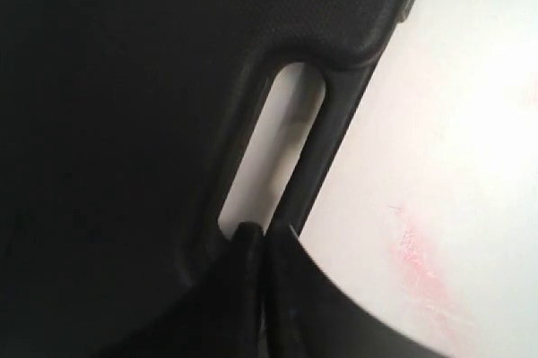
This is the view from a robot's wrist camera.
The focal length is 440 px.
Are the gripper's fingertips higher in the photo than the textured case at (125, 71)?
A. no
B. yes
A.
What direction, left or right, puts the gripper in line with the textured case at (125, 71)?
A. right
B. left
B.
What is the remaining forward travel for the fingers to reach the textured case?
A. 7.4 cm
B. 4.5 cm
A.
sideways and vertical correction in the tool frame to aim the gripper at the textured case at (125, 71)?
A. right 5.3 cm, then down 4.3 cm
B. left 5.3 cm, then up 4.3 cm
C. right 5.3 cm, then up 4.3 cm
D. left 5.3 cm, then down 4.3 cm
B.
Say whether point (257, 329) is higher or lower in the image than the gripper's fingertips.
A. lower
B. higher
A.
